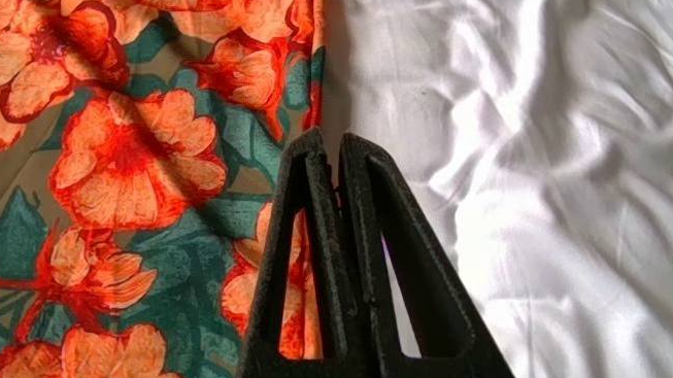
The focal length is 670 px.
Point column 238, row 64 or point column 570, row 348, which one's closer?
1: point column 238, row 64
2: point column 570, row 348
2: point column 570, row 348
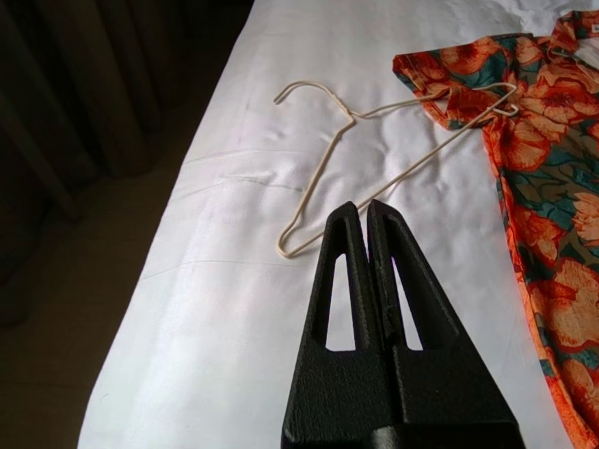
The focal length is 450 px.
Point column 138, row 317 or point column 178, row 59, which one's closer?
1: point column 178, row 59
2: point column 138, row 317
2: point column 138, row 317
